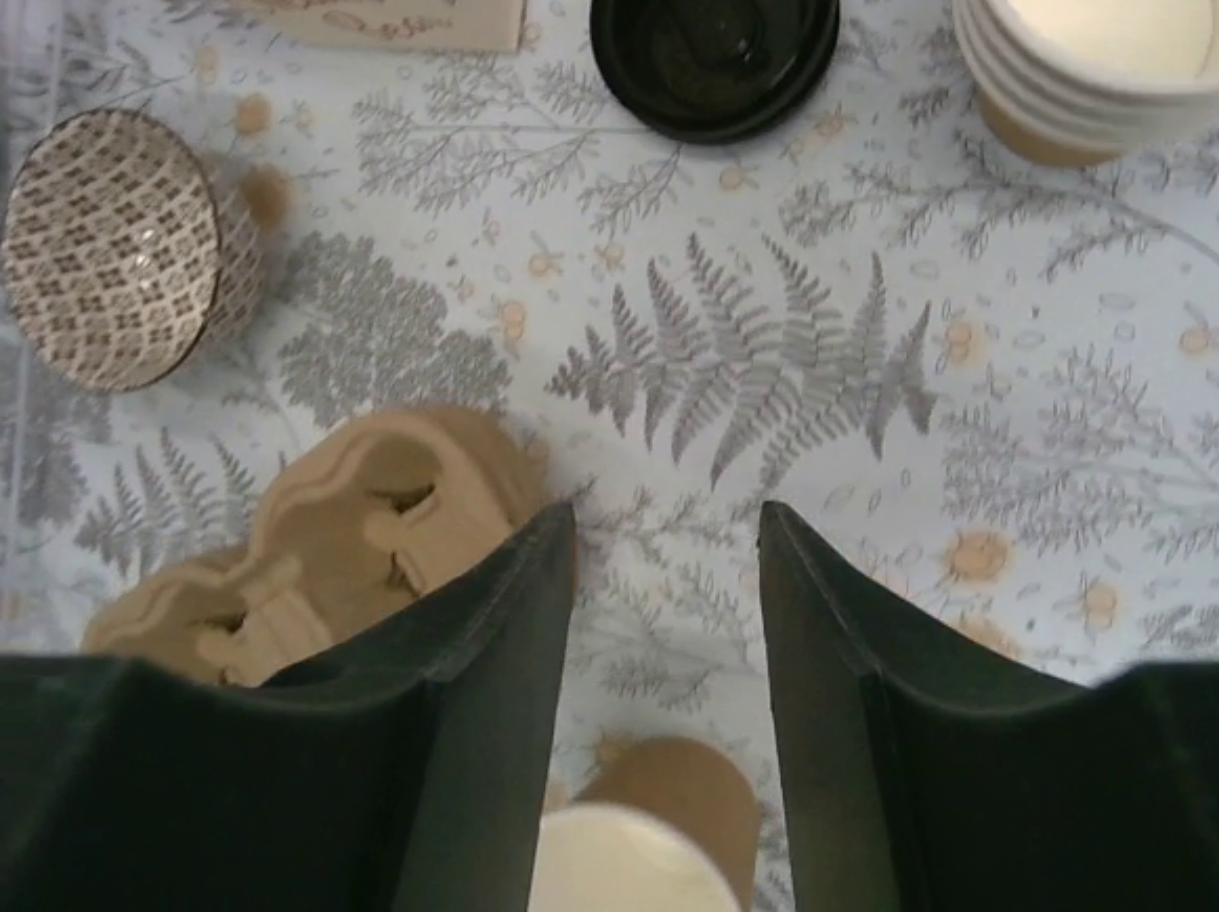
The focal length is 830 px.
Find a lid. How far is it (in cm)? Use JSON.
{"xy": [716, 1], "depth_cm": 31.3}
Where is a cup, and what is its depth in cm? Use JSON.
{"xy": [1075, 114], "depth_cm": 19.5}
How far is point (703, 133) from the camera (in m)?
0.31
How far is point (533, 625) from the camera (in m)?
0.11
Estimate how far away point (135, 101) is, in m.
0.40
